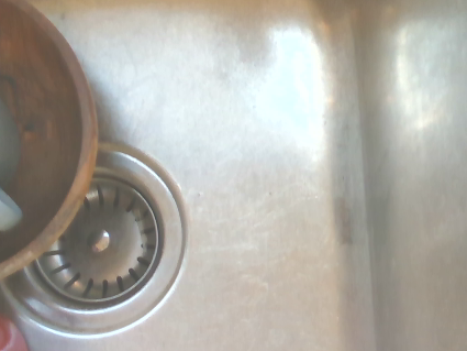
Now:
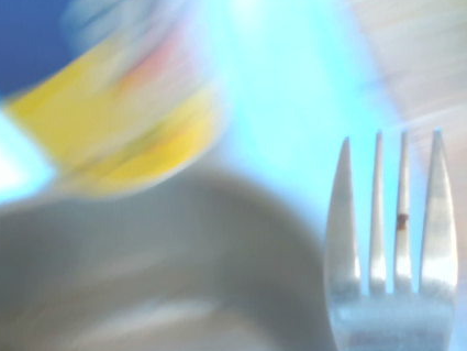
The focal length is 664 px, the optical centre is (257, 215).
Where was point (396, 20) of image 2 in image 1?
out of view
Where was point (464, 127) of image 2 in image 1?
out of view
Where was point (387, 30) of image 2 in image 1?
out of view
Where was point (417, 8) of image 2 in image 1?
out of view
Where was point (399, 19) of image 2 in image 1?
out of view
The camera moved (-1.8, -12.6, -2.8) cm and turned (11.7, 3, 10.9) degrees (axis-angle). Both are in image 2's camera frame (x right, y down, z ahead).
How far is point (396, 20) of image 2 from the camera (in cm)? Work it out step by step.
Same point in image 1: out of view, so can't triangulate
Estimated depth ≈ 29.6 cm
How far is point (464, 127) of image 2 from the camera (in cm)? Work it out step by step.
Same point in image 1: out of view, so can't triangulate
Estimated depth ≈ 28.3 cm
